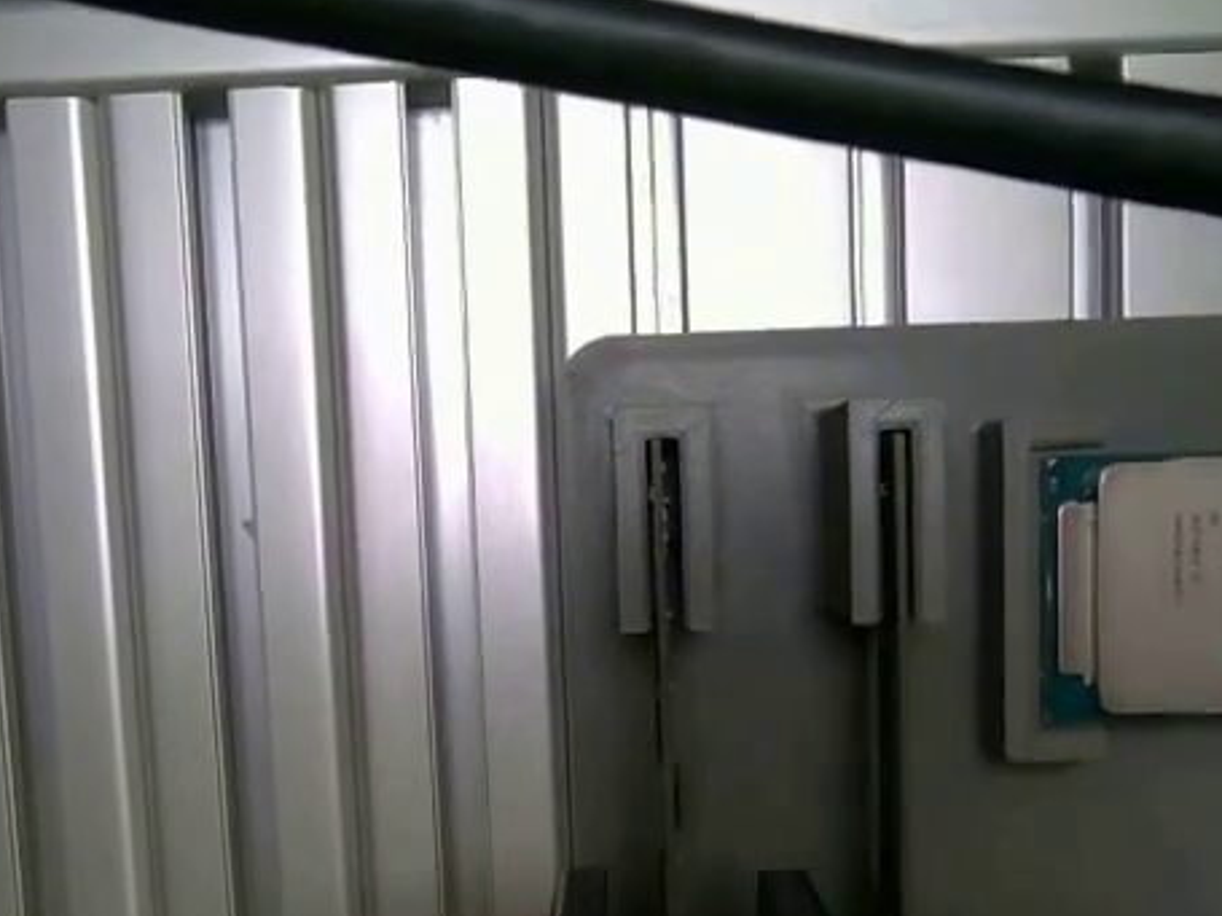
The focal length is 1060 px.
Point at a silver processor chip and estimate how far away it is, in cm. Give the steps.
Location: (1209, 543)
Opposite edges: (1211, 458), (1211, 713)
Size in pixels = 713 - 458 = 255 px
Real size: about 4.2 cm
Distance = focal length * real size / size in pixels = 1060 * 4.2 / 255 = 17.5 cm
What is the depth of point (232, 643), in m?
0.19
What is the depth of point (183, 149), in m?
0.19
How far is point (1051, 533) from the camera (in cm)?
17.4
